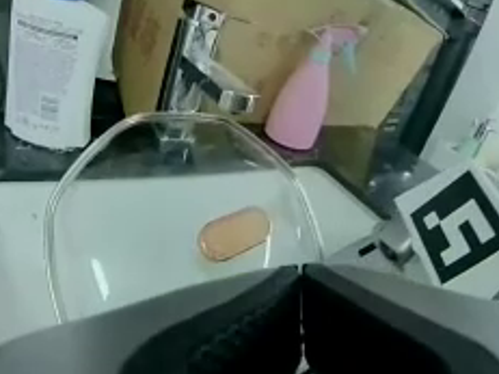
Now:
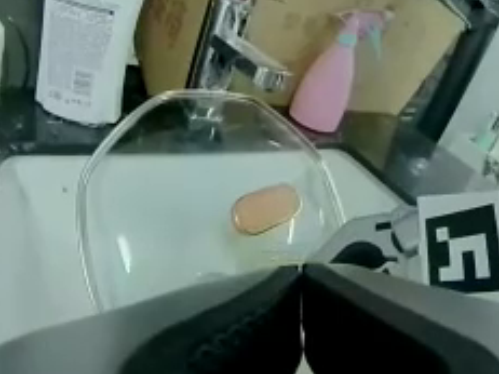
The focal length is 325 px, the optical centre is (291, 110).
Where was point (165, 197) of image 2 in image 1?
[134, 222]
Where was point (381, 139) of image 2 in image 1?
[360, 153]
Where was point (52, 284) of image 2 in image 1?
[22, 312]
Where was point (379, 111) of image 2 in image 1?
[358, 124]
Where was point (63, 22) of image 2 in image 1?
[29, 48]
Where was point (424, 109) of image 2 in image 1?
[406, 119]
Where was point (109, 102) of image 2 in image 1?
[76, 127]
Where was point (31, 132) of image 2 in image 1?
[2, 158]
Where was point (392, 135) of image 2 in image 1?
[371, 148]
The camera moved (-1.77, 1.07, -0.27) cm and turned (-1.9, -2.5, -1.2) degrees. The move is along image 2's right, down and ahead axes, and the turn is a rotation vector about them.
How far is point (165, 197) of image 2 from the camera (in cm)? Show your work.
In image 1: (134, 222)
Lens distortion: too large to triangulate
Depth by eye: about 30.1 cm
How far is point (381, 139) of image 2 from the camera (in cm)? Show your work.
In image 1: (360, 153)
Lens distortion: small
With the camera's turn undone = (360, 153) rotated by (1.9, 2.5, 1.2) degrees = (374, 144)
Shift in x = 374 - 381 = -7 px, too small to triangulate
Depth by eye: about 59.6 cm
